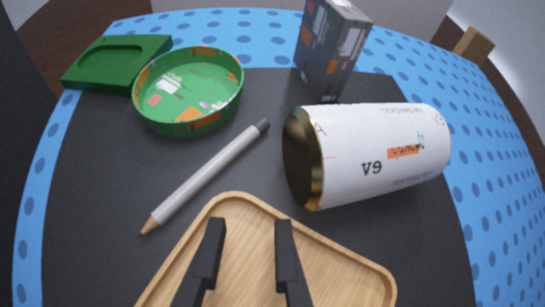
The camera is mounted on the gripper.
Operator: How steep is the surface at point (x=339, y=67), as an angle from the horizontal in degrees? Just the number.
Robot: 90
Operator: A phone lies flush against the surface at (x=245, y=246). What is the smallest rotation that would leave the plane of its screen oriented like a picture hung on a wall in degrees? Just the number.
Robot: 90
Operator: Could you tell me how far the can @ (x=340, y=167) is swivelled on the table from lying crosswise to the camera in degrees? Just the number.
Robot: 12
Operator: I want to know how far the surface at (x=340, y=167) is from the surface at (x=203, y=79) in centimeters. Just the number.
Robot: 16
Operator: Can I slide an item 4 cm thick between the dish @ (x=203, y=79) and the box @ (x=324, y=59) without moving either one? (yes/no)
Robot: yes
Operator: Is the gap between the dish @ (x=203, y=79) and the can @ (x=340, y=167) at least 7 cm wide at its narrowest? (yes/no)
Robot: no
